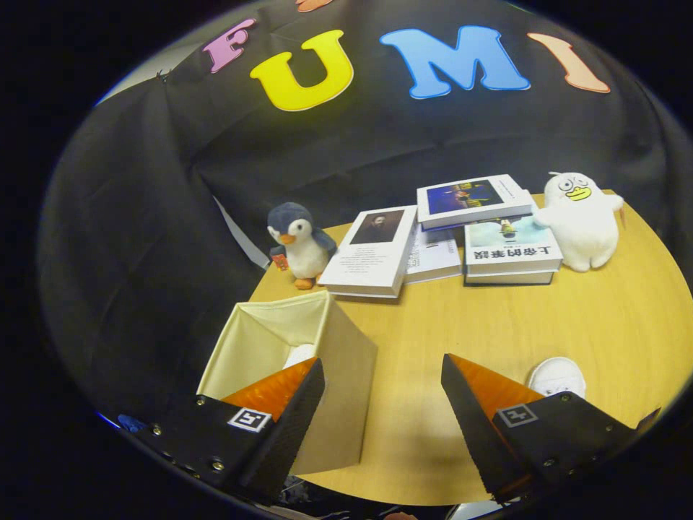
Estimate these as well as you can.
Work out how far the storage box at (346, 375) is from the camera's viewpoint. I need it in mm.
Around 264 millimeters

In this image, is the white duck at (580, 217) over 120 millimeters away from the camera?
Yes

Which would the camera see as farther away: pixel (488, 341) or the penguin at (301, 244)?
The penguin at (301, 244)

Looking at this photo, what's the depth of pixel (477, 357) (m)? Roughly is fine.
Around 0.28 meters

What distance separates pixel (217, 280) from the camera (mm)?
Around 904 millimeters

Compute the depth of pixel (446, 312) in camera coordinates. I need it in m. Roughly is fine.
Around 0.37 meters

